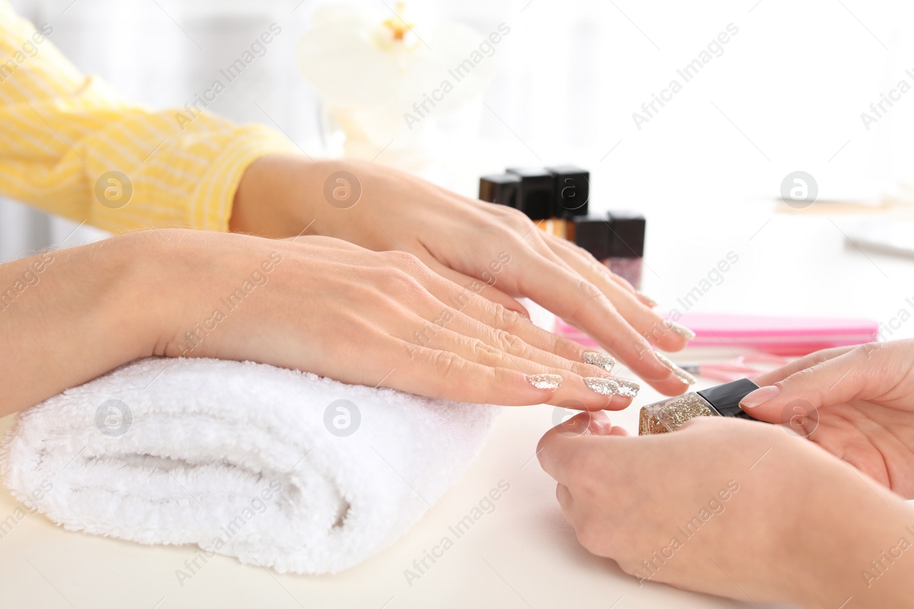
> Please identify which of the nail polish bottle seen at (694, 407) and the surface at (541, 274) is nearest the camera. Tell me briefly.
Looks like the nail polish bottle seen at (694, 407).
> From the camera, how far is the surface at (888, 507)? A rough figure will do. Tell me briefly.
That's 28 centimeters.
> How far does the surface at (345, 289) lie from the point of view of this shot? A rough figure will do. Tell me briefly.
The camera is 36 centimeters from the surface at (345, 289).
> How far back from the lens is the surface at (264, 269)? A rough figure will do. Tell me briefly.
Approximately 36 centimeters.
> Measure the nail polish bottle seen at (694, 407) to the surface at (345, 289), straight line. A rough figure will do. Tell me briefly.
About 13 centimeters.
